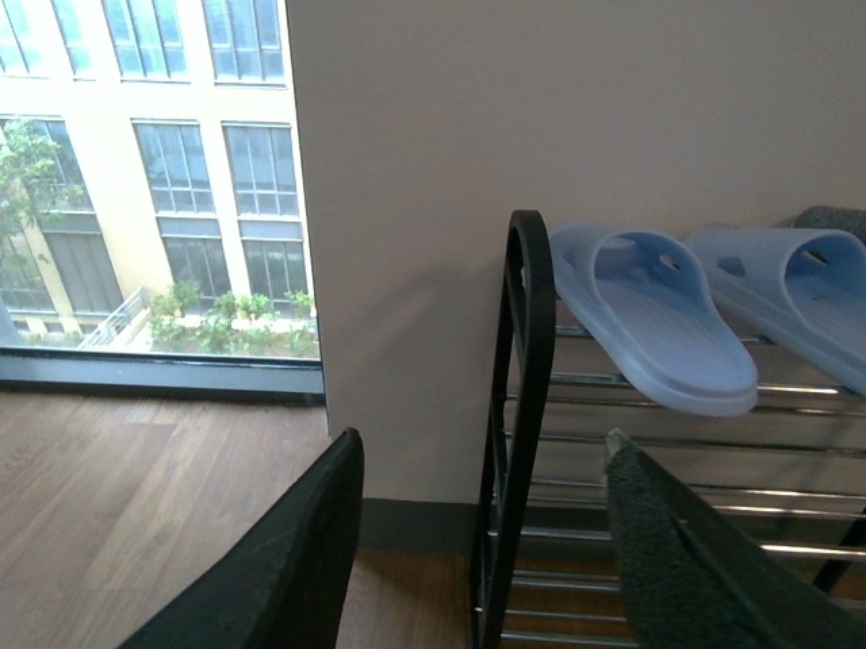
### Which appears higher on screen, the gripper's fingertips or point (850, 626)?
the gripper's fingertips

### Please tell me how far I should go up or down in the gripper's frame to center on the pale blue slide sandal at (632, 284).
down: 10.4 centimetres

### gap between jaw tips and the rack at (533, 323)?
22.2 centimetres

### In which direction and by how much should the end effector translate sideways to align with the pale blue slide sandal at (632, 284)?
right: 14.4 centimetres

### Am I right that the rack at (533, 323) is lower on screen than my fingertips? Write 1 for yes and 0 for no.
0

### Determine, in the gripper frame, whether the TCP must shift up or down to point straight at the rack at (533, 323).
down

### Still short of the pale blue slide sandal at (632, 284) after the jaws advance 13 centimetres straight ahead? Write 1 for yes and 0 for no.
1

